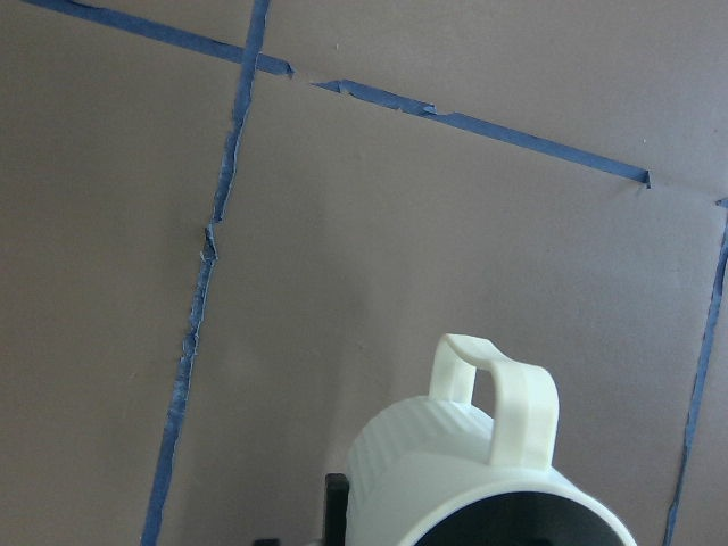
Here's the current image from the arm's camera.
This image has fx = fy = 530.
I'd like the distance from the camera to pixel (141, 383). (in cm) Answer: about 32.1 cm
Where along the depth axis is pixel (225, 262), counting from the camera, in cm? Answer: about 33.0 cm
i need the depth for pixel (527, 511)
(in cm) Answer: about 20.3 cm
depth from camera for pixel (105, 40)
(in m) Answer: about 0.306 m
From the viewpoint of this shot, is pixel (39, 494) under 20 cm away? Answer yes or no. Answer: no
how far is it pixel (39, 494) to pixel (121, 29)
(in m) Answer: about 0.277 m
